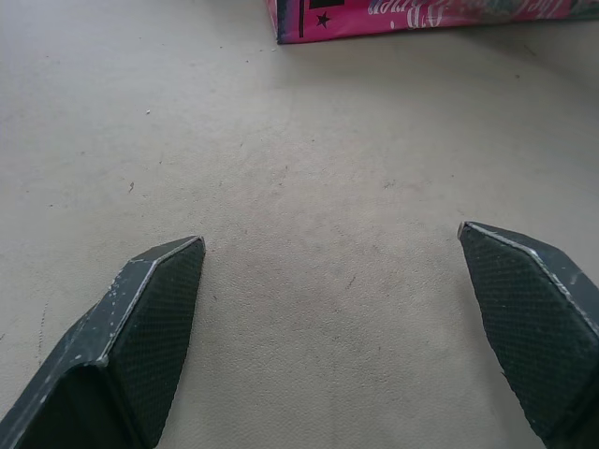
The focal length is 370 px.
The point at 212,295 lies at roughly 10 cm from the camera.
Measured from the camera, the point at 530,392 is 7 cm away.
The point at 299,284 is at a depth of 10 cm.
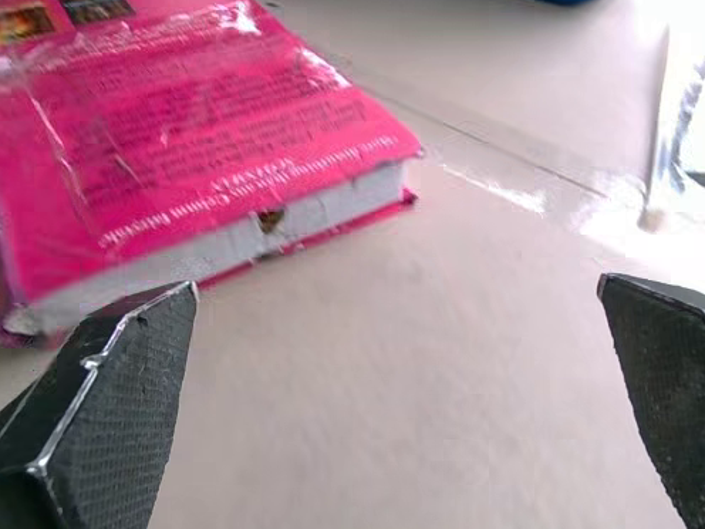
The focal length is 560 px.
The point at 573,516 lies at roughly 14 cm from the camera.
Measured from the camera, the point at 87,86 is 20 cm away.
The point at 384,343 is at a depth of 17 cm.
